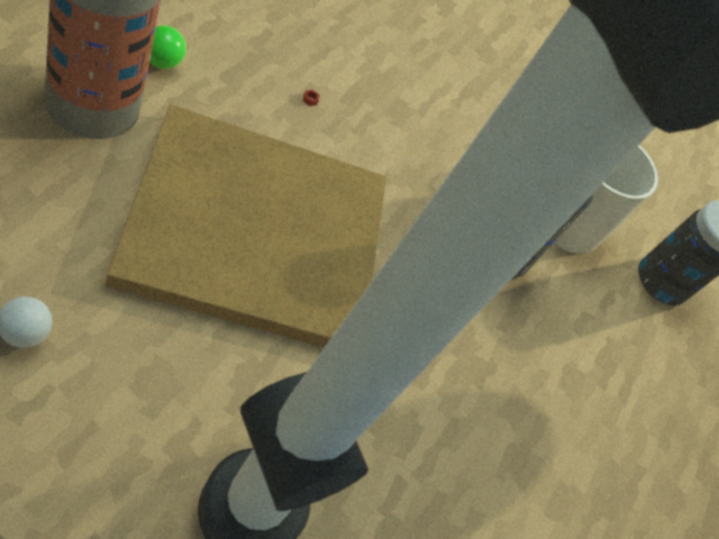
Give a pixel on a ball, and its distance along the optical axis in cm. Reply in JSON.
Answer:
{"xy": [167, 47], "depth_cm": 85.2}

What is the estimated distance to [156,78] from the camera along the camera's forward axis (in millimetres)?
875

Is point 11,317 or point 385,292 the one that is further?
point 11,317

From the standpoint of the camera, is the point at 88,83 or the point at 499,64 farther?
the point at 499,64

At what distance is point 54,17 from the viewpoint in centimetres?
71.1

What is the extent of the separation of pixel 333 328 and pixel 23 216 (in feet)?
0.935

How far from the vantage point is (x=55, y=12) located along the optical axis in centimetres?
70.6

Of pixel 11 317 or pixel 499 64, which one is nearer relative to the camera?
pixel 11 317

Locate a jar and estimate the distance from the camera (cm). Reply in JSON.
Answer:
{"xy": [695, 253], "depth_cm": 87.3}

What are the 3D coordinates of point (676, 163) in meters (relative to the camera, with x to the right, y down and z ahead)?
(0.410, -0.137, 1.089)

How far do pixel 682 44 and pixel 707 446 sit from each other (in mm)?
731

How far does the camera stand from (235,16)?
37.81 inches

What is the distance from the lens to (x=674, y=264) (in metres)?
0.899

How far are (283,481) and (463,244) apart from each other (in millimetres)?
242

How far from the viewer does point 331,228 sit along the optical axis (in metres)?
0.822

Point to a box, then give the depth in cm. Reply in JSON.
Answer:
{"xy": [249, 229], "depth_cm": 79.0}

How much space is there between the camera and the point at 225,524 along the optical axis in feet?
2.056

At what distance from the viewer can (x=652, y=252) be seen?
3.079ft

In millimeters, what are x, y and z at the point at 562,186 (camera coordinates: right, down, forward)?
(72, -29, 299)

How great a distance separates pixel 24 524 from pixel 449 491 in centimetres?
34.1
